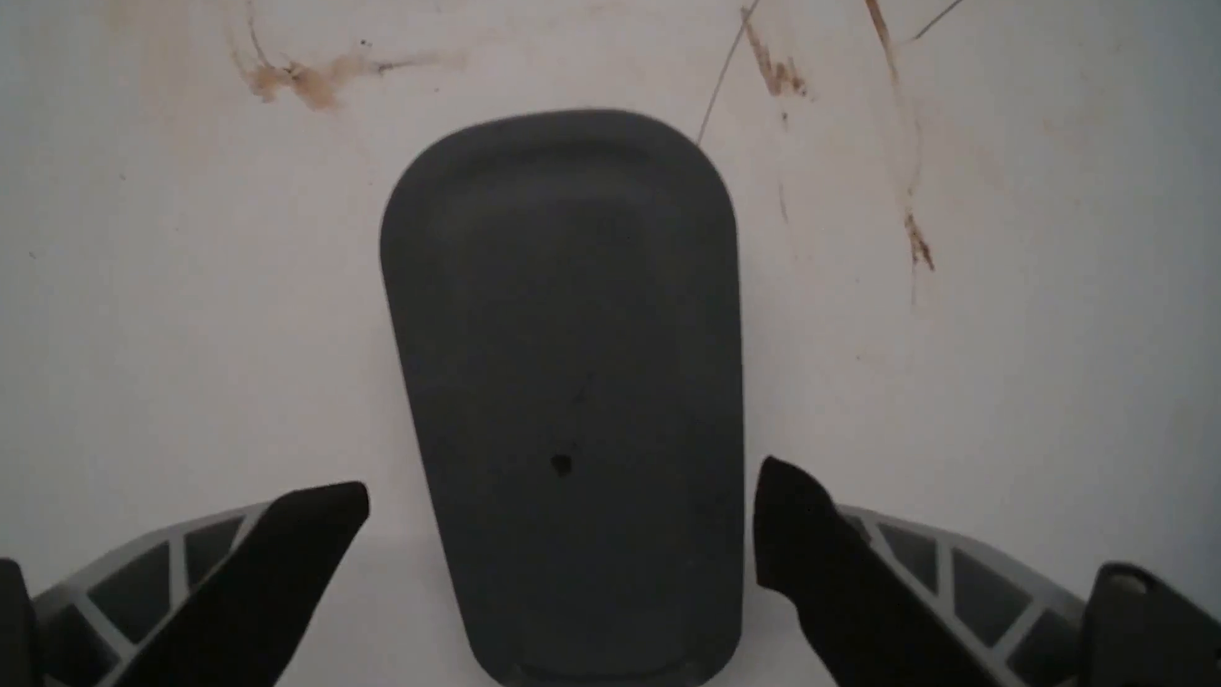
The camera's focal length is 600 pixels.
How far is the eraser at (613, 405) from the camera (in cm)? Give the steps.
True span ≈ 5.9 cm
Edges: (414, 424), (743, 394)
Span in the image = √((743 - 414)² + (424 - 394)²) = 330 px
Distance = focal length · true span / span in the image = 600 · 5.9 / 330 = 10.7 cm
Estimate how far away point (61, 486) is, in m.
0.146
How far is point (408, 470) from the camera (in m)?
0.138
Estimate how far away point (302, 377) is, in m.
0.131
